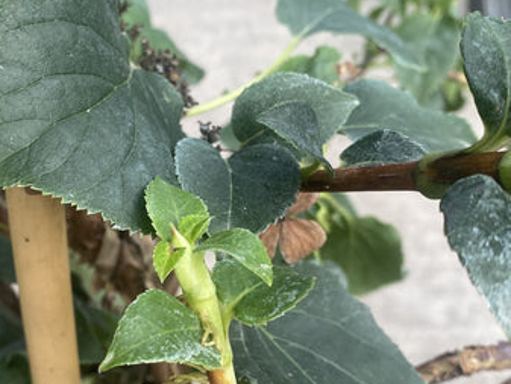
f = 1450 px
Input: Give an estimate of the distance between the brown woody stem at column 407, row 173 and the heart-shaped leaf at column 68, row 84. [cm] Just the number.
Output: 7.8
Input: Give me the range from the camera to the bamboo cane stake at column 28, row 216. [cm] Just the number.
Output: 36.6
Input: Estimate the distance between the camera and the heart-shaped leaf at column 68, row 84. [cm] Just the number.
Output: 32.4
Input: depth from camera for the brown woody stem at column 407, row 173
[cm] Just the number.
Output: 32.7
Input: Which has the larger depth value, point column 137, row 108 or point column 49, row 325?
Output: point column 49, row 325
